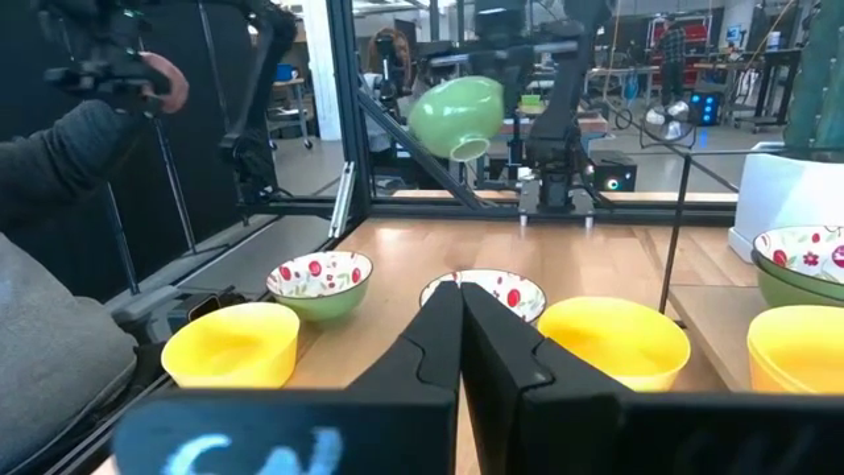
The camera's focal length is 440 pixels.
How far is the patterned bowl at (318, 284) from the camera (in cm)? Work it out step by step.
Actual size: about 12.8 cm
Opposite edges: (267, 286), (367, 286)
Apparent size = 367 - 267 = 100 px
Distance from the camera = focal length * actual size / apparent size = 440 * 12.8 / 100 = 56.3 cm
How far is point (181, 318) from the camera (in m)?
0.46
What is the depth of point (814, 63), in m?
0.52
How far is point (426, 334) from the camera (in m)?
0.08
